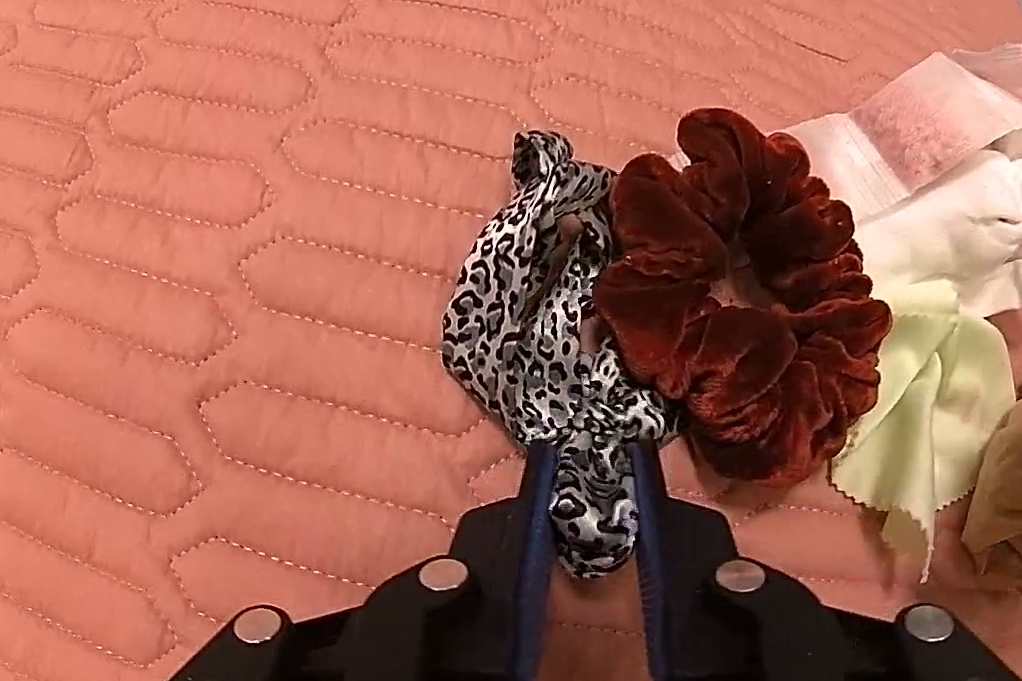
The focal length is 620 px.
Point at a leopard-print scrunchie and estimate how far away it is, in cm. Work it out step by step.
Position in the image: (535, 306)
Edges: (511, 199), (610, 572)
Size in pixels = sqrt((610 - 511)^2 + (572 - 199)^2) = 386 px
Physical size ≈ 7.9 cm
Depth = focal length * physical size / size in pixels = 620 * 7.9 / 386 = 12.7 cm
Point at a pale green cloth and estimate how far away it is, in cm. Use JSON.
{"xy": [933, 406], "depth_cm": 15.8}
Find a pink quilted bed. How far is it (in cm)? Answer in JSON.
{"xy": [183, 146], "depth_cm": 13.1}
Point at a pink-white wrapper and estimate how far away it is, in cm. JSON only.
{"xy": [925, 116], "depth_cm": 15.4}
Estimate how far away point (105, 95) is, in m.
0.128
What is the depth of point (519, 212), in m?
0.128
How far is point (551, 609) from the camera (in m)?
0.116
